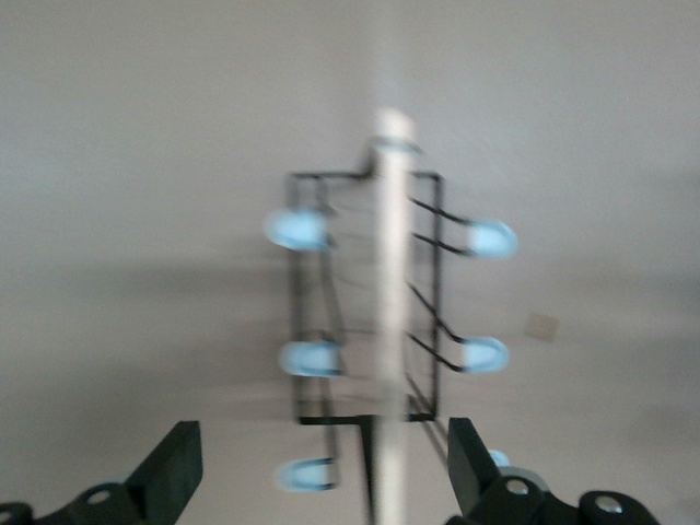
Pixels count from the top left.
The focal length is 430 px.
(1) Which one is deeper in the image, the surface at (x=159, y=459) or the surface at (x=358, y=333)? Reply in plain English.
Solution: The surface at (x=358, y=333) sits farther back.
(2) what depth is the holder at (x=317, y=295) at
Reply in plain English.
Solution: It's about 15in away.
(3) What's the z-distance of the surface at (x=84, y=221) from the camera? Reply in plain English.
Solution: That's 14in.
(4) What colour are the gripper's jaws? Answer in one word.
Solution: Black
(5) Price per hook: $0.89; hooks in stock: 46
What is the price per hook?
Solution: $0.89 per hook
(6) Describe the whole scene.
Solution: A pale upright pole stands in front of a black wire frame, with prongs ending in light blue tips on both sides. Behind it is a plain greyish surface, and two dark gripper jaws show at the bottom corners. The picture is somewhat blurry.
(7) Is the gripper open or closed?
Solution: The gripper is open, with its two jaws spread apart.
